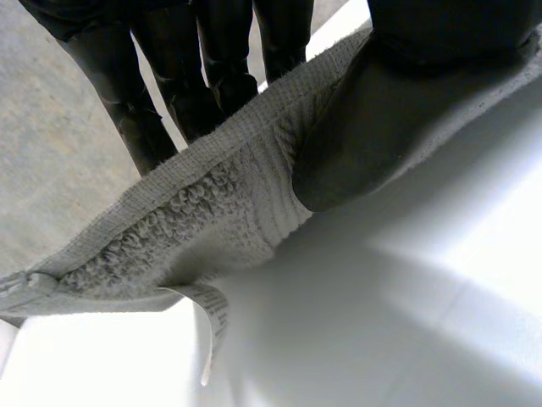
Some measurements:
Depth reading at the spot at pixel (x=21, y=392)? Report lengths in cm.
Estimated at 36.0 cm.
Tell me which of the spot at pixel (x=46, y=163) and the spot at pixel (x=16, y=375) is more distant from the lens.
The spot at pixel (x=46, y=163).
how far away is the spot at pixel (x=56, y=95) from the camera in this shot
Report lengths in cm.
Its depth is about 49.4 cm.
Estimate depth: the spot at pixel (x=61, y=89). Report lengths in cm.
Around 49.5 cm.
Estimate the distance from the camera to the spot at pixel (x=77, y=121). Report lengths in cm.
About 51.3 cm.
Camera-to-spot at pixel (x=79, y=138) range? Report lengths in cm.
The camera is 51.8 cm from the spot at pixel (x=79, y=138).
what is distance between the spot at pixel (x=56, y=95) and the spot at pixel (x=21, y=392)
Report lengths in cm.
That's roughly 39.6 cm.
